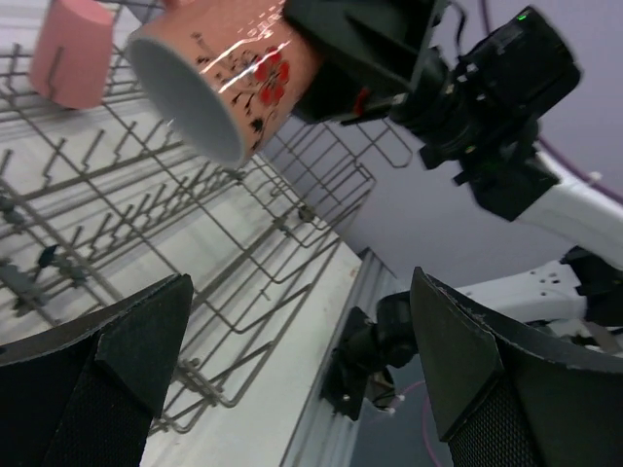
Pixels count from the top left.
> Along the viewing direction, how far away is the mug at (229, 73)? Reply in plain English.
17.5 cm.
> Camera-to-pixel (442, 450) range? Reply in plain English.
Estimated at 64.8 cm.
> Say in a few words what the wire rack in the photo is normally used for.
Holding and drying dishes
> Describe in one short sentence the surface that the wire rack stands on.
The wire rack stands on a white tabletop.
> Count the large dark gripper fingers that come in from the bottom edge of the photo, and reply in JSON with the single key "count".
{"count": 2}
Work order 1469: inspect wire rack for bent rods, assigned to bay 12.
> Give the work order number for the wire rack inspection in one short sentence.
The work order number is 1469.
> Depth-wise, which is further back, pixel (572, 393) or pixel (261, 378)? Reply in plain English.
It would be pixel (261, 378).
